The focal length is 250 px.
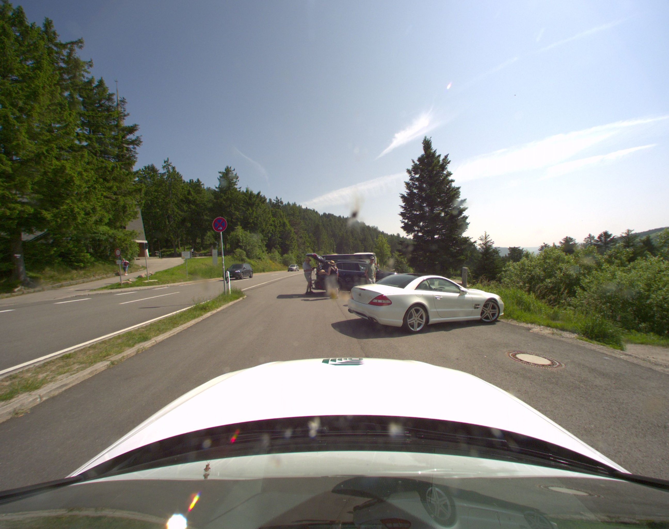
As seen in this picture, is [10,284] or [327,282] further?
[10,284]

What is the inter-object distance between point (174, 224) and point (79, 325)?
5990cm

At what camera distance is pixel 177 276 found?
25382mm

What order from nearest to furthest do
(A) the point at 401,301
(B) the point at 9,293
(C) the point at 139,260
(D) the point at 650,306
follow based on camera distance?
(A) the point at 401,301
(D) the point at 650,306
(B) the point at 9,293
(C) the point at 139,260

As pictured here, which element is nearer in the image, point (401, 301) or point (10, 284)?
point (401, 301)

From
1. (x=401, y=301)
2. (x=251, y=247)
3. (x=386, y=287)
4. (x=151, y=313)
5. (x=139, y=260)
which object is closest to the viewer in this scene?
(x=401, y=301)

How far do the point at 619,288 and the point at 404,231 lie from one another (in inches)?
552

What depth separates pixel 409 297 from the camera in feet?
18.4

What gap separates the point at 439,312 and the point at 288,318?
389 cm

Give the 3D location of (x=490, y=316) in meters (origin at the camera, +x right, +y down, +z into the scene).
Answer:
(4.06, 1.41, 6.74)

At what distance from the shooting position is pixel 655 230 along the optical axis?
1179 cm

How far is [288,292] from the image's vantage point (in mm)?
12801

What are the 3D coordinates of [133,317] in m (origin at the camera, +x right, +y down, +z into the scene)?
(-5.86, 1.54, 7.13)

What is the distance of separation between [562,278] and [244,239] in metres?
47.2

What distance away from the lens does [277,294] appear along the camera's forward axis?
1206 centimetres

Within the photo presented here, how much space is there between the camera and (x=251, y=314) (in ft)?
24.4

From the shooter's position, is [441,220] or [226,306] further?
[441,220]

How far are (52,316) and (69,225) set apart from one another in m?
13.4

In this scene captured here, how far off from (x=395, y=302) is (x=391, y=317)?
33cm

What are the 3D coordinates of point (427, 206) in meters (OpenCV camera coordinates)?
(6.88, -4.34, 19.48)

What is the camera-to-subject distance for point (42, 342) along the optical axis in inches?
196

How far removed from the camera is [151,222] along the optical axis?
56928 millimetres

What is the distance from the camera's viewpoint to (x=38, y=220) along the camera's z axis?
52.7 feet
